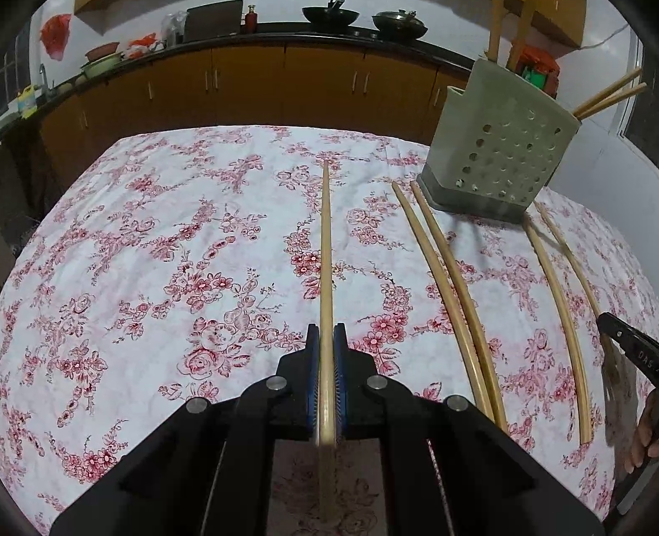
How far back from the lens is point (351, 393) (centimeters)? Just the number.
7.8

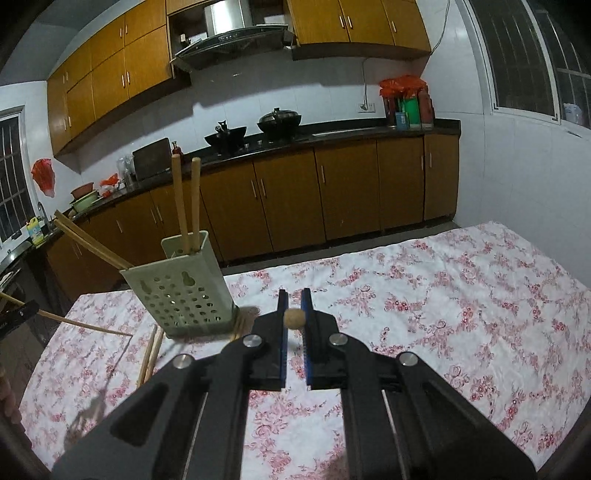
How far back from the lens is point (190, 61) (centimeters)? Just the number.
113.0

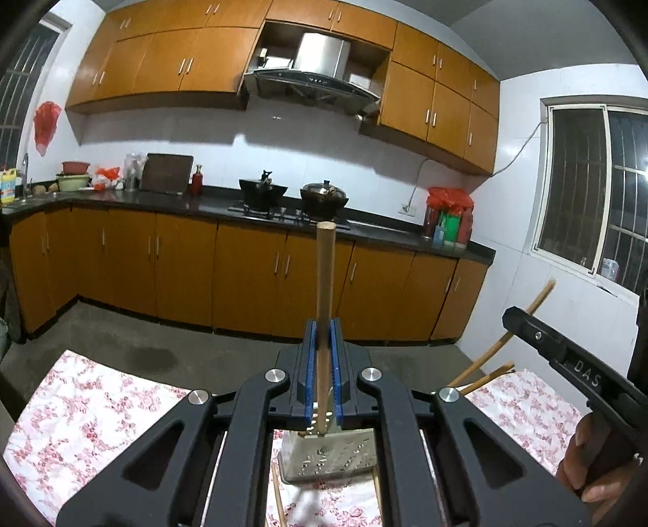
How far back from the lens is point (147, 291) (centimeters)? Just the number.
123.3

